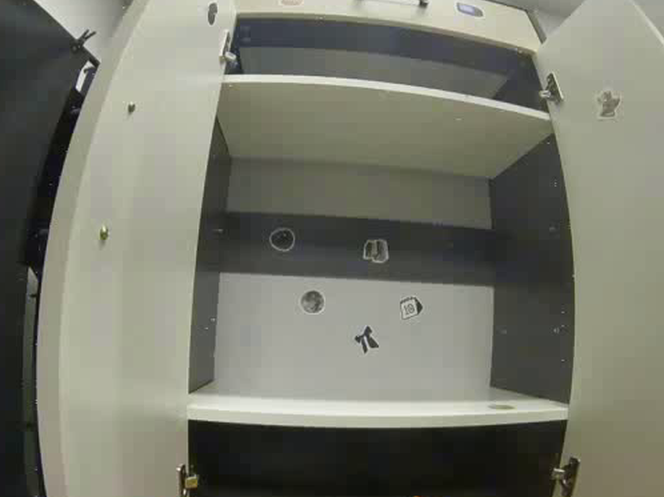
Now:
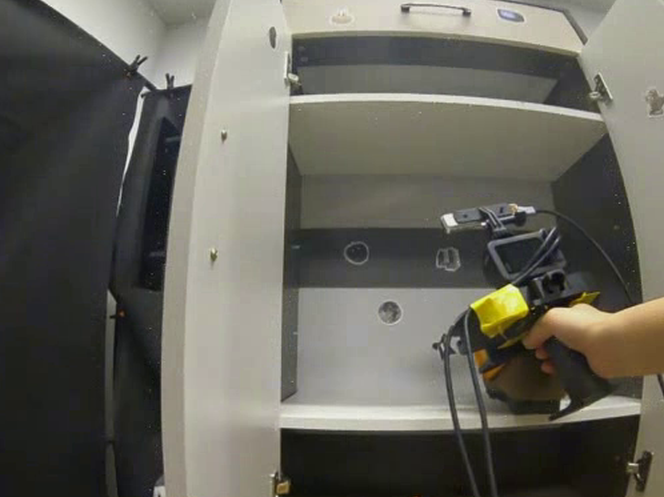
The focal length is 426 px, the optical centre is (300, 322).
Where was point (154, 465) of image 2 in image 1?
hidden
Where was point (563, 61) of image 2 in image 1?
[518, 59]
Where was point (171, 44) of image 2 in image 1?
[120, 20]
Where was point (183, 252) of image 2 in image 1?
[66, 229]
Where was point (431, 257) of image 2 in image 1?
[359, 248]
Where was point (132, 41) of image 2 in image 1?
[83, 16]
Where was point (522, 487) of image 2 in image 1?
[442, 488]
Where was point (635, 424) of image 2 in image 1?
[562, 429]
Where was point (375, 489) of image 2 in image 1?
[280, 485]
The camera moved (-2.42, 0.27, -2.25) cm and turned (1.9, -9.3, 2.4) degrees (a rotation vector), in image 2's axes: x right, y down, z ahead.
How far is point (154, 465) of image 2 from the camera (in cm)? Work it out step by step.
In image 1: hidden, so can't triangulate
Depth ≈ 101.6 cm
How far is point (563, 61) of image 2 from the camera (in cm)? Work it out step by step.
In image 1: (518, 59)
Lens distortion: too large to triangulate
Depth ≈ 49.0 cm
